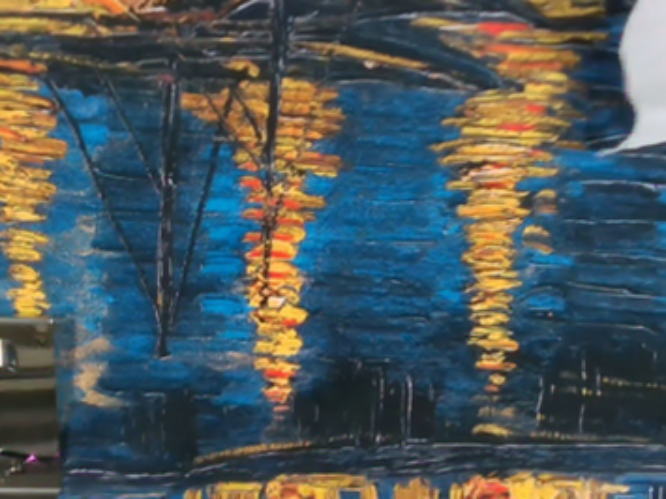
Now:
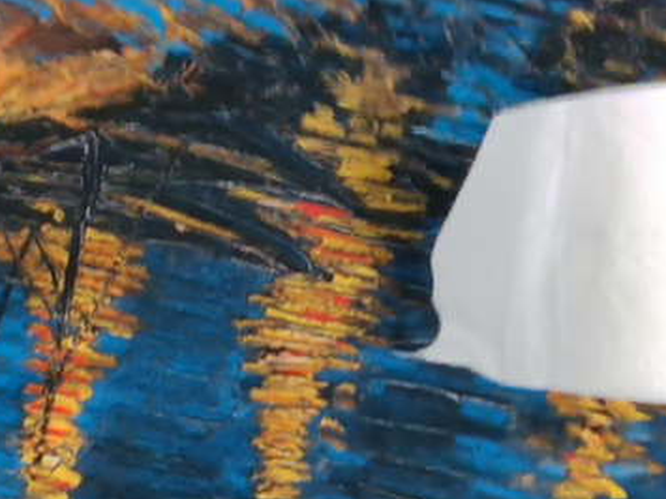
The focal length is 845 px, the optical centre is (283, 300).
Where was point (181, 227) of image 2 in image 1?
[369, 64]
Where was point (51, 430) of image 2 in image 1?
[273, 273]
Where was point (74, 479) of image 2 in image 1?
[299, 315]
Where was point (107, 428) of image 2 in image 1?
[325, 264]
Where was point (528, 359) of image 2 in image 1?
out of view
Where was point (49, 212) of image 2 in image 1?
[244, 69]
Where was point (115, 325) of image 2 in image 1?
[320, 166]
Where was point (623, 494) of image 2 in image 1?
out of view
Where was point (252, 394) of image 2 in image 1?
[459, 211]
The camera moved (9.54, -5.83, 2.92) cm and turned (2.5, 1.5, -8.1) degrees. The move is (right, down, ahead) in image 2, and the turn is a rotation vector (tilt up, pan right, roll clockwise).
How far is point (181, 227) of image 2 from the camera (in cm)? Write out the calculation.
In image 1: (369, 64)
Lens distortion: small
Without the rotation = (369, 64) rotated by (-2.5, -1.5, 8.1) degrees = (375, 116)
Shift in x = 375 - 181 = 194 px
Pixels from centre = 375 - 283 = 92 px
Depth = (focal length * move right - pixels from centre * move ahead) / shift = (845 * 9.54 - 92 * 2.92) / 194 = (8061.3 - 268.64) / 194 = 7792.66 / 194 = 40.2 cm
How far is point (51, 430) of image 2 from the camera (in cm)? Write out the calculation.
In image 1: (273, 273)
Lens distortion: small
Without the rotation = (273, 273) rotated by (-2.5, -1.5, 8.1) degrees = (252, 307)
Shift in x = 252 - 51 = 201 px
Pixels from centre = 252 - 283 = -31 px
Depth = (focal length * move right - pixels from centre * move ahead) / shift = (845 * 9.54 - (-31) * 2.92) / 201 = (8061.3 - (-90.52)) / 201 = 8151.82 / 201 = 40.6 cm
